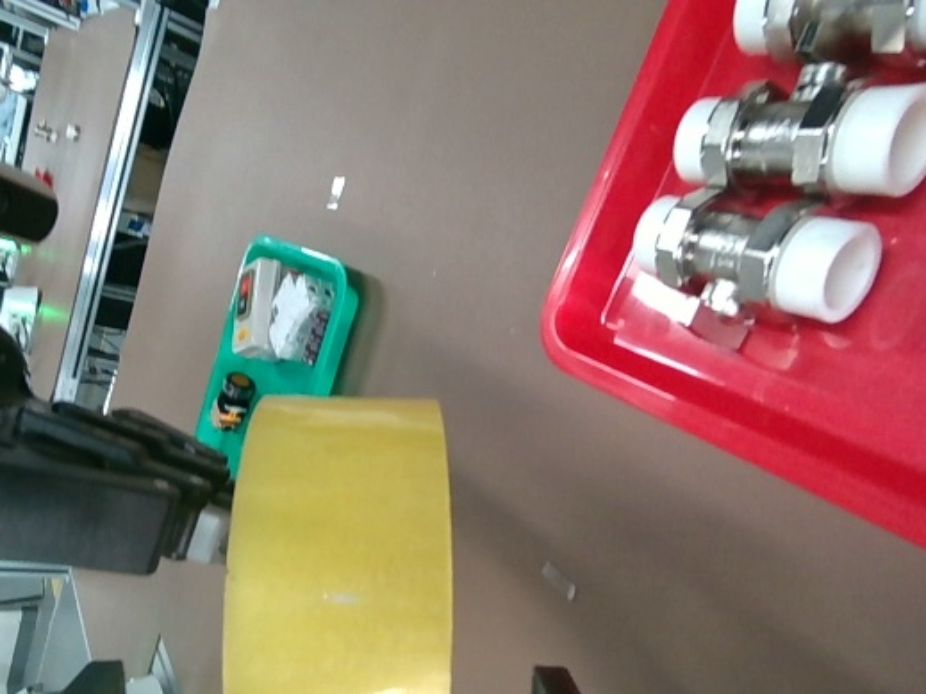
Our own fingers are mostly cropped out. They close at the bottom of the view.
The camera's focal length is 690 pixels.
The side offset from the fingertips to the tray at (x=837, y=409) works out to 0.217 m right.
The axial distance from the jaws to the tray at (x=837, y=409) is 0.148 m.
